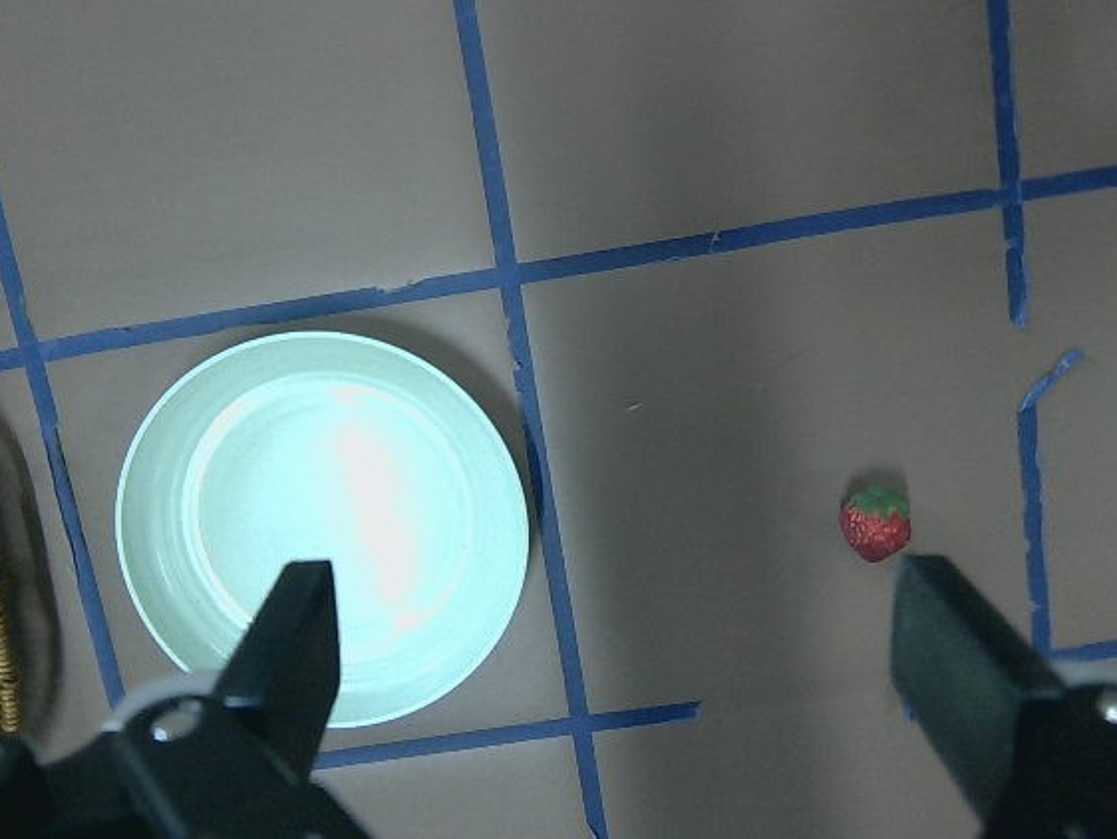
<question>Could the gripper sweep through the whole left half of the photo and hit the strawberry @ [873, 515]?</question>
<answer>no</answer>
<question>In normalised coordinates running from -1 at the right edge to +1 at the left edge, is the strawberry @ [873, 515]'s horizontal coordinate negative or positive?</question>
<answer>negative</answer>
